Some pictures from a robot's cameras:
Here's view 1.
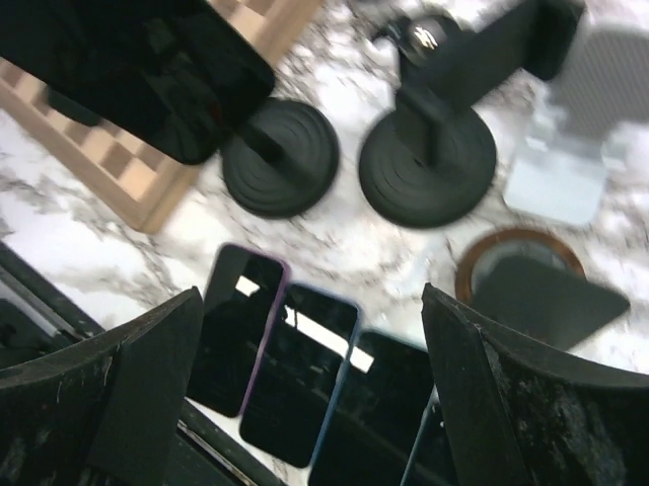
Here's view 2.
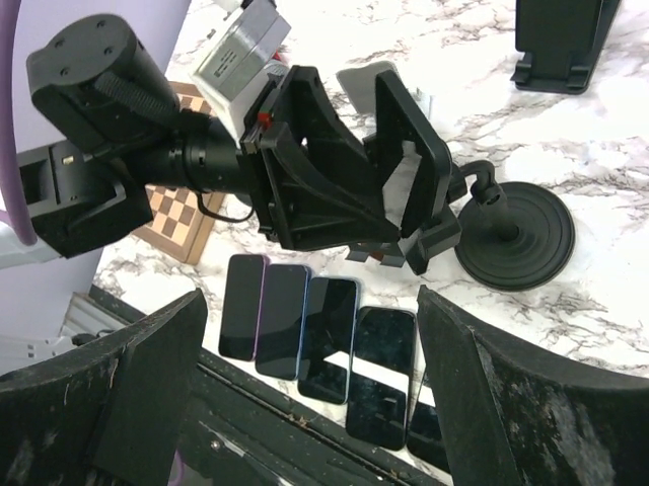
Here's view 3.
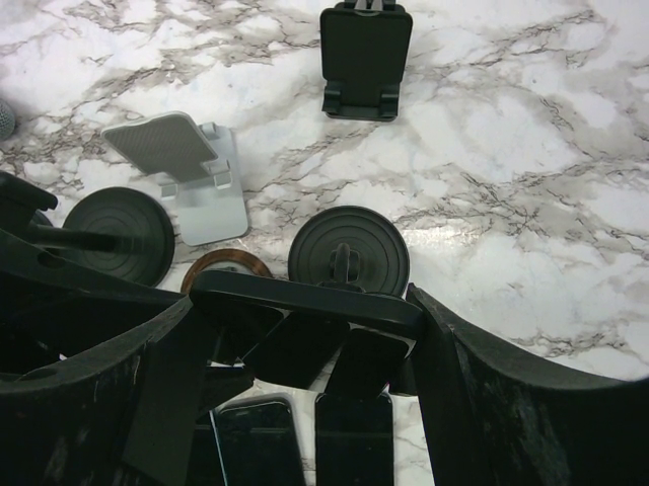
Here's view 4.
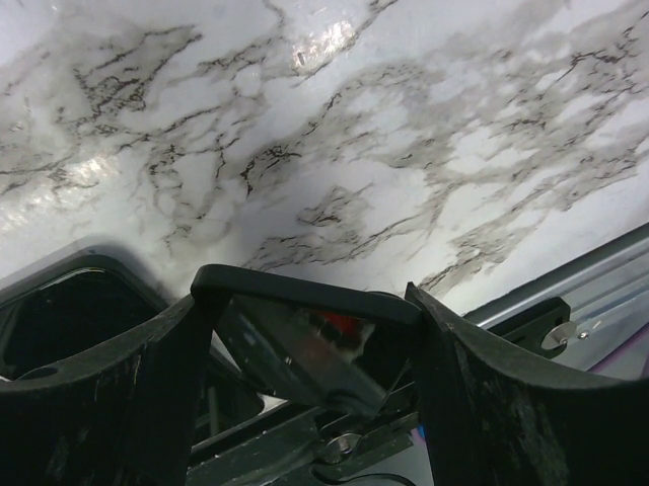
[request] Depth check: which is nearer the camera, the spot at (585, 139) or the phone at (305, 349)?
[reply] The phone at (305, 349).
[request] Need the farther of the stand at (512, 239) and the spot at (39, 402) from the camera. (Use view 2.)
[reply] The stand at (512, 239).
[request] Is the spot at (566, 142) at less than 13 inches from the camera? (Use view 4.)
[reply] Yes.
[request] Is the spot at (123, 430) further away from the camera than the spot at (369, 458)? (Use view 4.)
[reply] No.
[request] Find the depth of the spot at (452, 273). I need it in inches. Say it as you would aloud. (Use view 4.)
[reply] Nine inches.
